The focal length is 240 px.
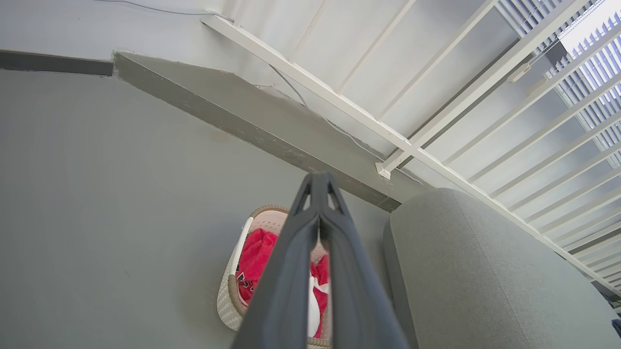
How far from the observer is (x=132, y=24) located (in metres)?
0.567

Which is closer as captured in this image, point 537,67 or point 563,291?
point 563,291

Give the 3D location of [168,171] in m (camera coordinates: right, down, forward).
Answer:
(-0.337, 0.013, 0.559)

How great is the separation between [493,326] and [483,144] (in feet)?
2.612

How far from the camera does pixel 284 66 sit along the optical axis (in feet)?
2.452

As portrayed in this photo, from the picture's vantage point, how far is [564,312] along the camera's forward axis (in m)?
0.442

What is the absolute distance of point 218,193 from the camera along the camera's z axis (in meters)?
0.601

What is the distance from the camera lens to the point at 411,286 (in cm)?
59.2

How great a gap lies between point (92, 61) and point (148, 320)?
632mm

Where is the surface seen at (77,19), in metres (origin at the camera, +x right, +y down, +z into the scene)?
(-0.520, -0.329, 0.491)

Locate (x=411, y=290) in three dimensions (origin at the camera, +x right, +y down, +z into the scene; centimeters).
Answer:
(25.7, 31.3, 58.7)

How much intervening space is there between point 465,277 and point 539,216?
1.128 meters

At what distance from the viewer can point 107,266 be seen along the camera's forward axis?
1.264ft

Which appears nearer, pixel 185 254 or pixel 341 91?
pixel 185 254

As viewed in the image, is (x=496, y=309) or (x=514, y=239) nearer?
(x=496, y=309)

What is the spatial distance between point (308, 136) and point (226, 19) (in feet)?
1.469

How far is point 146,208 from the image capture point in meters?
0.481

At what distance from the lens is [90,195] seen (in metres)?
0.435

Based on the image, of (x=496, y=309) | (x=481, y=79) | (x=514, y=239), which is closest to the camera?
(x=496, y=309)

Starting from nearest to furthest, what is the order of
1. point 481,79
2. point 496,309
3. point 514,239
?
point 496,309 → point 514,239 → point 481,79

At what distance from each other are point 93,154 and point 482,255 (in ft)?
2.865

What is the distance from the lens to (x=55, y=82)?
0.526m

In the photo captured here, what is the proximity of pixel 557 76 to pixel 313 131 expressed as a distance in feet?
2.883
